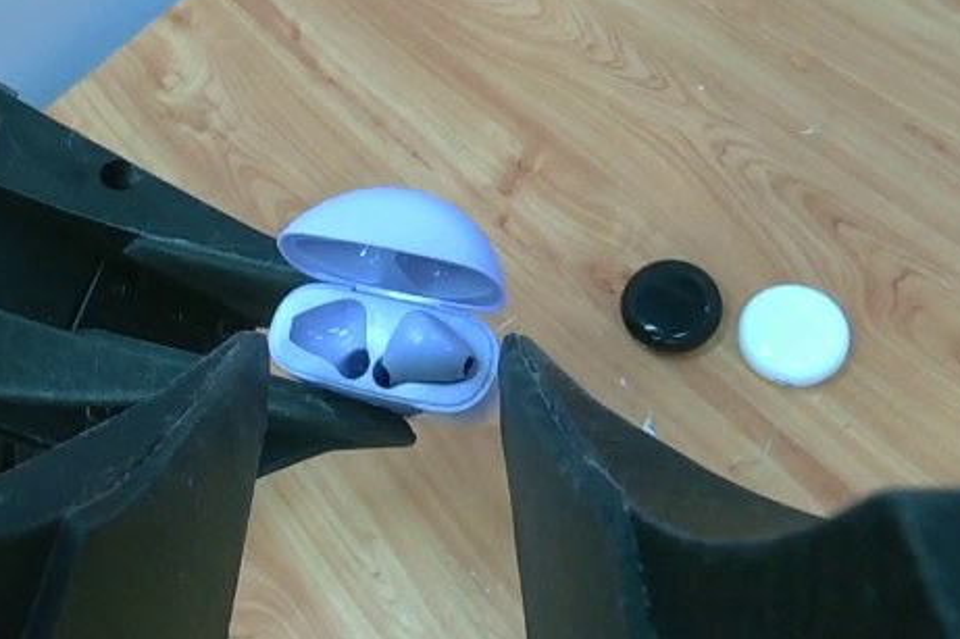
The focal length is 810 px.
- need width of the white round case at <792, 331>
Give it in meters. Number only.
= 0.049
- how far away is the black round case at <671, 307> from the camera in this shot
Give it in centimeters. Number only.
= 40.0
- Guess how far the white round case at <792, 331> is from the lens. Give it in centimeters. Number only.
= 37.9
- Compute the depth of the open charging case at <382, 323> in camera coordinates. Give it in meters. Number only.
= 0.159
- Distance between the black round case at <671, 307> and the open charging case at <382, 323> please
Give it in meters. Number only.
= 0.276
